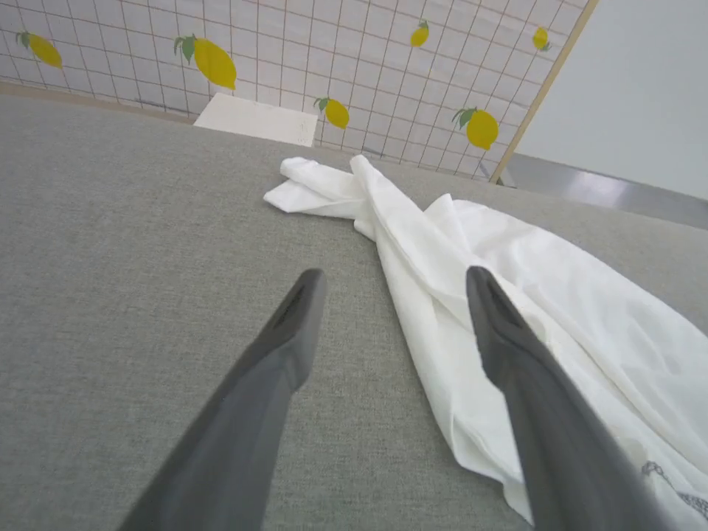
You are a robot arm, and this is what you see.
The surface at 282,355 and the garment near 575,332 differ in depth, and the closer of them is the surface at 282,355.
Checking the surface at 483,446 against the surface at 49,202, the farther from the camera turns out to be the surface at 49,202.
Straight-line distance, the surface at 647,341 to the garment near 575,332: 5.6 centimetres.
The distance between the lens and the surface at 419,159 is 86.7 centimetres.
